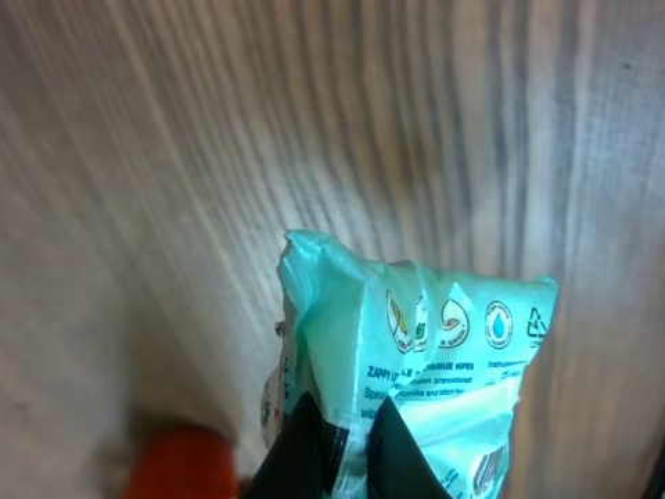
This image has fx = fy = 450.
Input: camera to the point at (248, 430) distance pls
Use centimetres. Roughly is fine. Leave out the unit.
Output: 27
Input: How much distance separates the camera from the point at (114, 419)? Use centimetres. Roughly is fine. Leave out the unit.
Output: 25
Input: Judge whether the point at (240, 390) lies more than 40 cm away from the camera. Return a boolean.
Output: false
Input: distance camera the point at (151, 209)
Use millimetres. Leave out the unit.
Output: 176
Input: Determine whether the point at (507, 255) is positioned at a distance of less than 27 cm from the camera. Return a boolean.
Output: true
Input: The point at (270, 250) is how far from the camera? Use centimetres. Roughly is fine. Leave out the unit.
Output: 19
